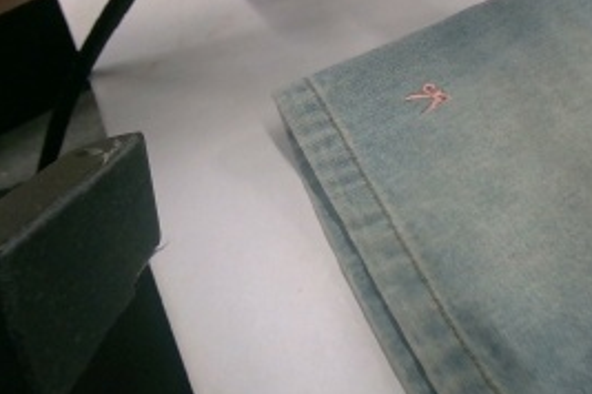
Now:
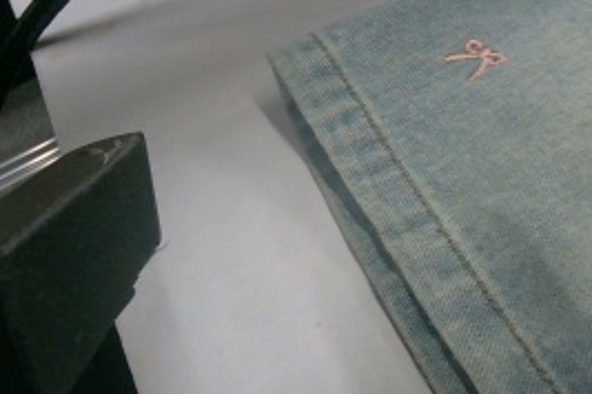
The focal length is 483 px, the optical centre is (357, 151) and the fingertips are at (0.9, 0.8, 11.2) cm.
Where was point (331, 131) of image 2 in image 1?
[316, 152]
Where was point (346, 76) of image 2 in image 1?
[329, 111]
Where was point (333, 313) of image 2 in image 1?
[311, 282]
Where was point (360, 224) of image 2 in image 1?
[334, 220]
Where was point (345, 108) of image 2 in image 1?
[327, 135]
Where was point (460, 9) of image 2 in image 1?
[420, 59]
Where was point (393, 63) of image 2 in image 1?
[366, 100]
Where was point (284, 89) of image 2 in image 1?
[284, 120]
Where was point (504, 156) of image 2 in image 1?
[440, 171]
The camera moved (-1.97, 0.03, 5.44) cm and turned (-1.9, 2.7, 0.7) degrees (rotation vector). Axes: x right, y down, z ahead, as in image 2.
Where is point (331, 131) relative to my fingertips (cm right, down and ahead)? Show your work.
Match in image 1: (316, 152)
Lens distortion: small
Corrected for the turn = (316, 152) rotated by (1.9, -2.7, -0.7) degrees = (293, 137)
Shift in x = 293 − 331 = -38 px
Pixels from centre = 293 − 357 = -64 px
Depth = (focal length × move right − pixels from centre × move ahead) ÷ shift = (483 × (-1.97) − (-64) × 5.44) ÷ (-38) = (-951.51 − (-348.16)) ÷ (-38) = -603.35 ÷ (-38) = 15.9 cm
Right of the camera = (x − centre x) × depth ÷ focal length = (331 − 357) × 15.9 ÷ 483 = -0.9 cm
Down from the camera = (y − centre y) × depth ÷ focal length = (131 − 151) × 15.9 ÷ 483 = -0.7 cm
From the fingertips = (right, down, depth) − fingertips = (-0.9, -0.7, 15.9) − (0.9, 0.8, 11.2) = (-1.8, -1.5, 4.7) cm
Between the fingers? no
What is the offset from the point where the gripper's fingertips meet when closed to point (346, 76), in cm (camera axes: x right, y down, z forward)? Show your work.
Match in image 1: (329, 111)
Lens distortion: small
Corrected for the turn = (329, 111) rotated by (1.9, -2.7, -0.7) degrees = (305, 95)
Shift in x = 305 − 346 = -41 px
Pixels from centre = 305 − 357 = -52 px
Depth = (focal length × move right − pixels from centre × move ahead) ÷ shift = (483 × (-1.97) − (-52) × 5.44) ÷ (-41) = (-951.51 − (-282.88)) ÷ (-41) = -668.63 ÷ (-41) = 16.3 cm
Right of the camera = (x − centre x) × depth ÷ focal length = (346 − 357) × 16.3 ÷ 483 = -0.4 cm
Down from the camera = (y − centre y) × depth ÷ focal length = (76 − 151) × 16.3 ÷ 483 = -2.5 cm
From the fingertips = (right, down, depth) − fingertips = (-0.4, -2.5, 16.3) − (0.9, 0.8, 11.2) = (-1.3, -3.3, 5.1) cm
Between the fingers? no
